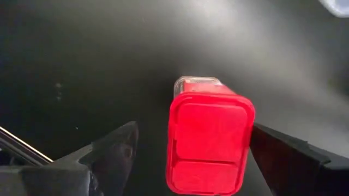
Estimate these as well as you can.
How far do I need to slide sideways to line up with the red lid at (210,144)?

right: 0.7 cm

